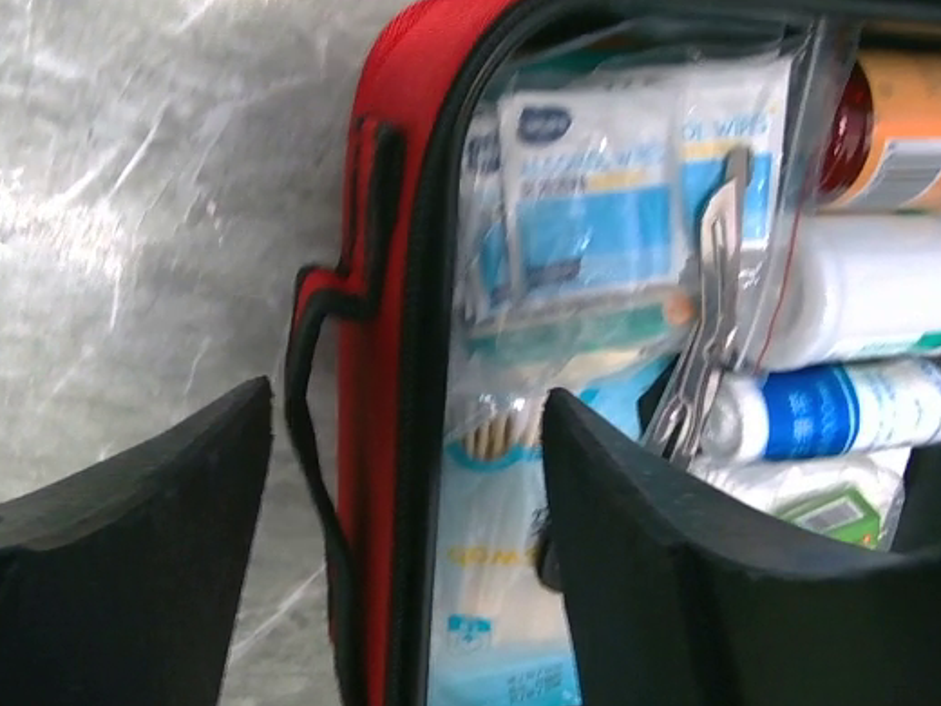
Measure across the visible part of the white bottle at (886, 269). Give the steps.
Physical size: about 4.2 cm
Edge pixels: (886, 214), (886, 357)
Size in pixels = 357 - 214 = 143 px
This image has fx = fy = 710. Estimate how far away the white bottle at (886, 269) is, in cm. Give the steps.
Depth = focal length * physical size / size in pixels = 710 * 4.2 / 143 = 20.9 cm
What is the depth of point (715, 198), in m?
0.176
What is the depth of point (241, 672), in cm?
24.4
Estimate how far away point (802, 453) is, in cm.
21.8
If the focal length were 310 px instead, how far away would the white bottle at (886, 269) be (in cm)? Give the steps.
Depth = focal length * physical size / size in pixels = 310 * 4.2 / 143 = 9.1 cm
